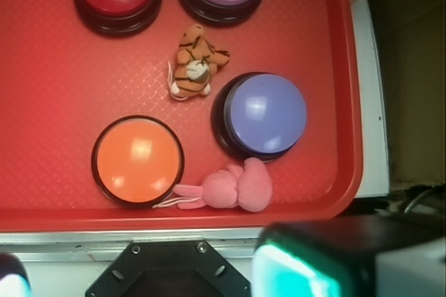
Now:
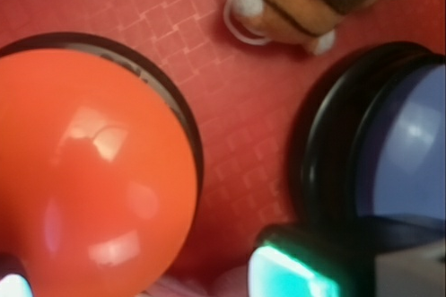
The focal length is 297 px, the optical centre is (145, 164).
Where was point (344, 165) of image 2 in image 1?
[225, 127]
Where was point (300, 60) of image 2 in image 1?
[203, 98]
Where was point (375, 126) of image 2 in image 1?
[228, 111]
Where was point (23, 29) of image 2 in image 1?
[107, 120]
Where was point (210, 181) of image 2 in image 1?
[187, 151]
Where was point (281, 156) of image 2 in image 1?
[210, 133]
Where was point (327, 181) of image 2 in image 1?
[224, 135]
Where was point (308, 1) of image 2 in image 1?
[190, 83]
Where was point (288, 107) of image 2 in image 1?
[206, 115]
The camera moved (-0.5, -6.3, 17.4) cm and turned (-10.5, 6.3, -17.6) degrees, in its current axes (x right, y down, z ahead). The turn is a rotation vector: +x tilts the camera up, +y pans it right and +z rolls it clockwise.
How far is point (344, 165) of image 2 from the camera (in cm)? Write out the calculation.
In image 1: (225, 127)
Lens distortion: too large to triangulate
Depth: about 8.9 cm
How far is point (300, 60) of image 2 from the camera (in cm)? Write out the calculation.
In image 1: (203, 98)
Lens distortion: too large to triangulate
Depth: about 10.3 cm
